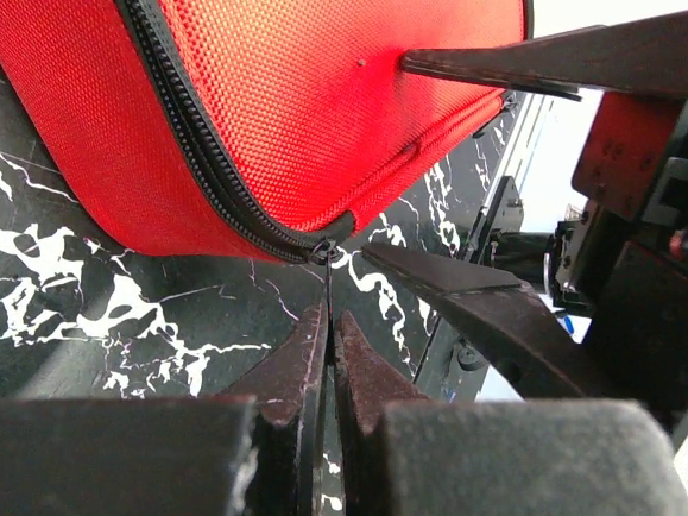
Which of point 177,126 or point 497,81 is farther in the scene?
point 497,81

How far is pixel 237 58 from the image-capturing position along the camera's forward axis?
118 millimetres

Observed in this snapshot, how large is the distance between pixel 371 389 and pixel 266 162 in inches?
2.86

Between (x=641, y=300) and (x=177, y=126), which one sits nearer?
(x=177, y=126)

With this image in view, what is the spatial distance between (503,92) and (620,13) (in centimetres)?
39.2

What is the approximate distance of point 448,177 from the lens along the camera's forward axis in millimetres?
419

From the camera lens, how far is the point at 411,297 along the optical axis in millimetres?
375

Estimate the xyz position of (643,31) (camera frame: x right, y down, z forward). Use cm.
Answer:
(7.5, -5.7, 11.7)

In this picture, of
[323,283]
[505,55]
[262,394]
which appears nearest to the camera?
[262,394]

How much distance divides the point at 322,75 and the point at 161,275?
115mm

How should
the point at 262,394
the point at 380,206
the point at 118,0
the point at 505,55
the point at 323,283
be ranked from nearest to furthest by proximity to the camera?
the point at 262,394 → the point at 118,0 → the point at 505,55 → the point at 380,206 → the point at 323,283

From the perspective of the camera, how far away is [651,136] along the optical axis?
141mm

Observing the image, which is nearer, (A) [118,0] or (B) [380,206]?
(A) [118,0]

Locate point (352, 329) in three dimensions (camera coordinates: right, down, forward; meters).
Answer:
(0.002, 0.019, 0.121)

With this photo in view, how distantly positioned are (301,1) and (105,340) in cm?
14.5

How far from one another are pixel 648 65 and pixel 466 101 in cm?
11.3

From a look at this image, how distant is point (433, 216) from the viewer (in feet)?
1.304

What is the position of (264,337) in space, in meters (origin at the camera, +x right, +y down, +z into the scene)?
(-0.043, 0.043, 0.253)

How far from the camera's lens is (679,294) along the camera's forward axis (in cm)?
12.5

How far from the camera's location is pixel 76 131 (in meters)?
0.143

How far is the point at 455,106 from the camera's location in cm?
21.7

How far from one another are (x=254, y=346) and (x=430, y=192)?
0.215 m

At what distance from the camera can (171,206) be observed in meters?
0.143
